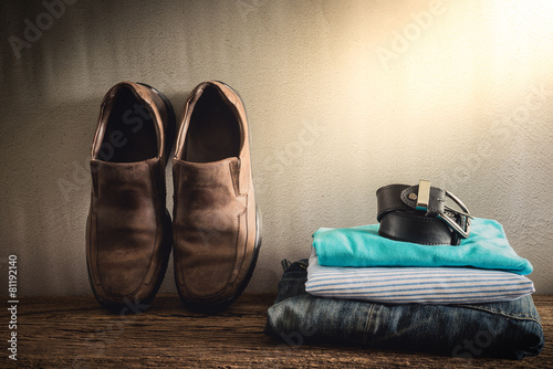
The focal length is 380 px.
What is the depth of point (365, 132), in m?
0.66
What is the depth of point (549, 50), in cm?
62.5
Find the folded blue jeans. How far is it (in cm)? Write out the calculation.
Location: (405, 324)
Edges: (268, 310), (544, 339)
Size in pixels = sqrt((544 - 268)**2 + (339 - 310)**2) = 278 px
Real size ~ 30.2 cm
Depth = focal length * real size / size in pixels = 380 * 30.2 / 278 = 41.3 cm
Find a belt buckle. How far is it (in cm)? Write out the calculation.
Location: (444, 217)
Edges: (418, 186), (469, 231)
Size in pixels = sqrt((469 - 418)**2 + (231 - 186)**2) = 68 px
Real size ~ 8.4 cm
Depth = focal length * real size / size in pixels = 380 * 8.4 / 68 = 46.9 cm
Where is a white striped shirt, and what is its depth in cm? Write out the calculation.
Location: (416, 283)
Edges: (308, 281), (533, 287)
Size in pixels = sqrt((533 - 308)**2 + (287 - 281)**2) = 225 px
Real size ~ 25.3 cm
Depth = focal length * real size / size in pixels = 380 * 25.3 / 225 = 42.7 cm
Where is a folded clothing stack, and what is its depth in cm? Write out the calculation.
Location: (411, 294)
Edges: (279, 290), (531, 301)
Size in pixels = sqrt((531 - 279)**2 + (301 - 290)**2) = 252 px
Real size ~ 28.3 cm
Depth = focal length * real size / size in pixels = 380 * 28.3 / 252 = 42.7 cm
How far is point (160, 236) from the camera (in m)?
0.57
